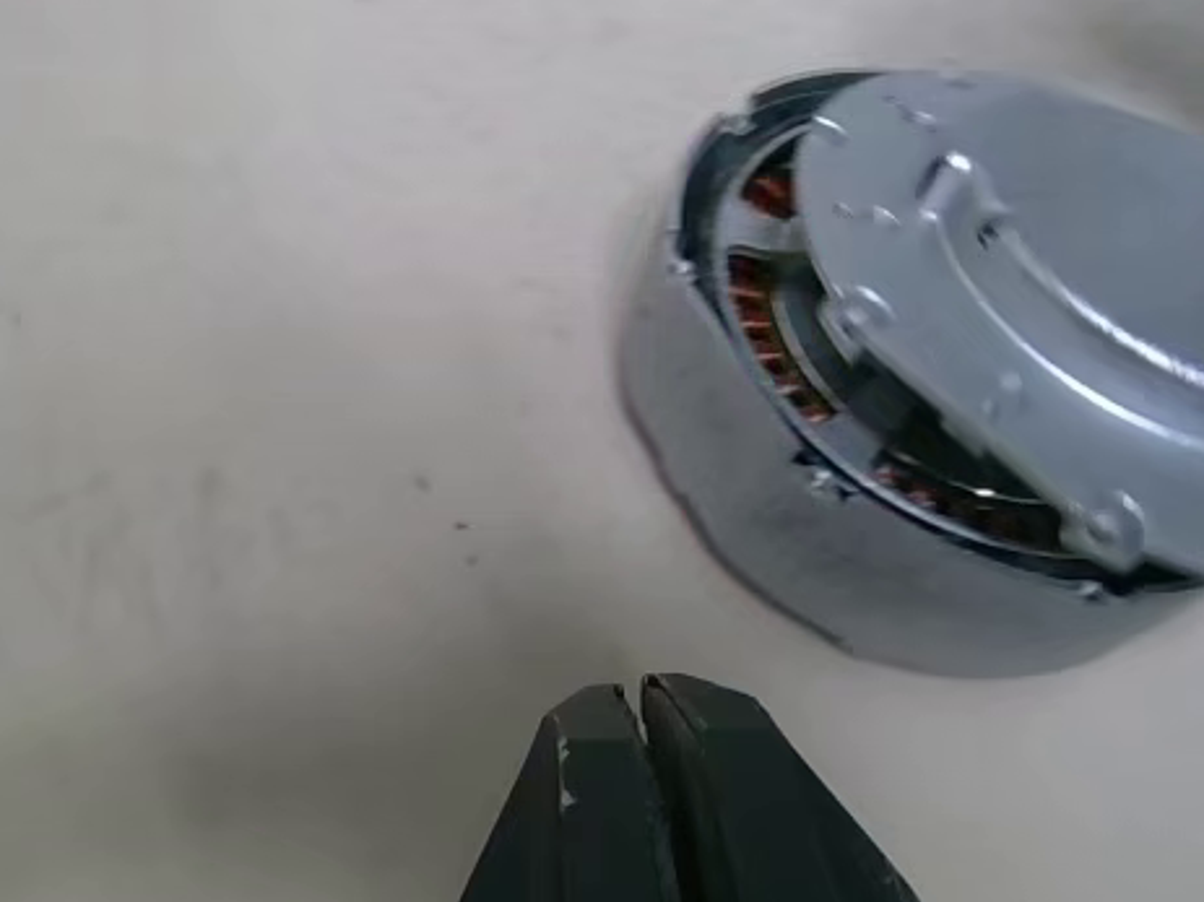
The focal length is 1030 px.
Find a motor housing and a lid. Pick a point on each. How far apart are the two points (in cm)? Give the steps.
Motor housing: at (830, 526), depth ≈ 12.7 cm
Lid: at (1106, 323), depth ≈ 11.9 cm
Difference in the image plane ≈ 3.8 cm
Depth difference = 12.7 − 11.9 = 0.8 cm
Straight-line distance = √(difference in the image plane² + depth difference²) = √(3.8² + 0.8²) = 3.9 cm
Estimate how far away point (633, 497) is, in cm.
13.6
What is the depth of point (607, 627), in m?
0.127
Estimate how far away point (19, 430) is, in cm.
12.5
